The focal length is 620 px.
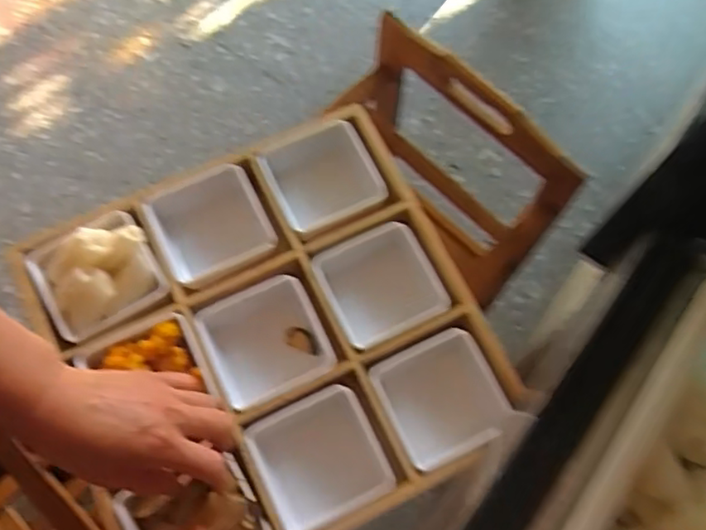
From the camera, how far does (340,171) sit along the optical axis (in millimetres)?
579

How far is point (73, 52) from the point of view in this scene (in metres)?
1.38

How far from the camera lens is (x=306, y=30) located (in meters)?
1.39

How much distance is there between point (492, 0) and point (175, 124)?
2.487 ft

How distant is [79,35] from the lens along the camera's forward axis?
138.7 centimetres

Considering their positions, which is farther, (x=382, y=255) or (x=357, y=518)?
(x=382, y=255)

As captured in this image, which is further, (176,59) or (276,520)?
(176,59)

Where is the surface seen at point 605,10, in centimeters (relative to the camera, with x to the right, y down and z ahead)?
(55.8, -56.2, 136.0)

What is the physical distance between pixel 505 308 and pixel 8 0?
1.26 m

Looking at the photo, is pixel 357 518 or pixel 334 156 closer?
pixel 357 518

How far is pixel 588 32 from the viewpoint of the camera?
52.66 inches

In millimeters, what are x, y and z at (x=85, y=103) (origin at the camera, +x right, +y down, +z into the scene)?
(-568, -343, 1353)

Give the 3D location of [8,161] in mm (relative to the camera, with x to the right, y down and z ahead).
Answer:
(-692, -208, 1283)

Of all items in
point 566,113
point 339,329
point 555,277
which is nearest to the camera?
point 339,329

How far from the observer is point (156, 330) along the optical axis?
0.50 m

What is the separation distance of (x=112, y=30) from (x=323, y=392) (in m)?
1.20

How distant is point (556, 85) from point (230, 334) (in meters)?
1.07

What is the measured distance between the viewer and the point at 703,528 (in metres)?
0.37

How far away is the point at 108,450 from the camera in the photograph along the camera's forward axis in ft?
1.26

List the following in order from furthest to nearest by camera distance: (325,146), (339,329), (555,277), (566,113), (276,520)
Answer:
(566,113) > (555,277) > (325,146) > (339,329) > (276,520)

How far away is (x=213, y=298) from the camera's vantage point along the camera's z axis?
0.52 metres

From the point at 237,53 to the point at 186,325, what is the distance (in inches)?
39.27

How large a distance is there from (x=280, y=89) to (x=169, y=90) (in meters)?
0.24
